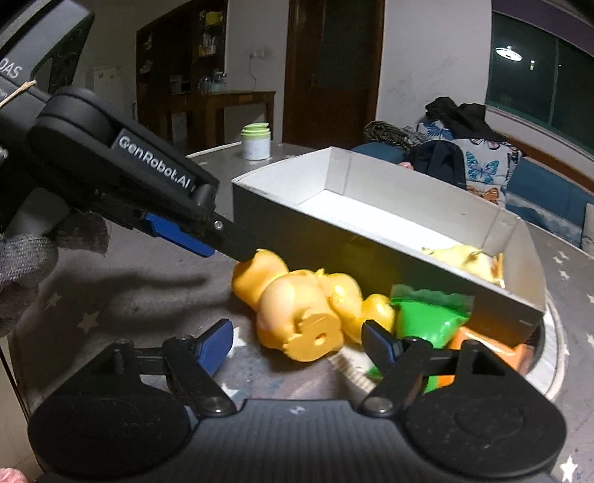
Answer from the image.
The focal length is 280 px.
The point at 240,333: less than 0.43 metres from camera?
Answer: Yes.
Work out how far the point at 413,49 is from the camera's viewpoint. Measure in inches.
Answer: Around 54.7 inches.
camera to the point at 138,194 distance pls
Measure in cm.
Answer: Around 10.1 centimetres.
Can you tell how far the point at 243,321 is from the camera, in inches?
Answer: Around 8.0 inches.
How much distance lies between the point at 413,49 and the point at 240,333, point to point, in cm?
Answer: Around 210.3 centimetres.
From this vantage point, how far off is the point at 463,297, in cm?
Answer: Around 15.2 centimetres.
